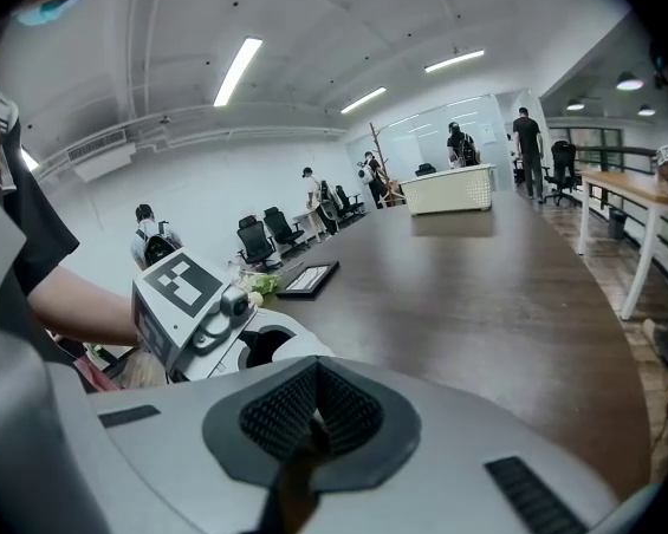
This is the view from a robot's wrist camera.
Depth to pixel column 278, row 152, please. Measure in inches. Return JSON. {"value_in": 151.6}
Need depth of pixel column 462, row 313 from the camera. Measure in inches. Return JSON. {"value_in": 8.2}
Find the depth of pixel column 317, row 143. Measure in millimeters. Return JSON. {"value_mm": 4590}
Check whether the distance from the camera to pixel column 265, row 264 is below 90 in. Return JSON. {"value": false}
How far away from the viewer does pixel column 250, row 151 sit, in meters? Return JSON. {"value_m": 3.396}
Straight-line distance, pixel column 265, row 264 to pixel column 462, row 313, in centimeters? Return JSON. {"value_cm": 342.1}
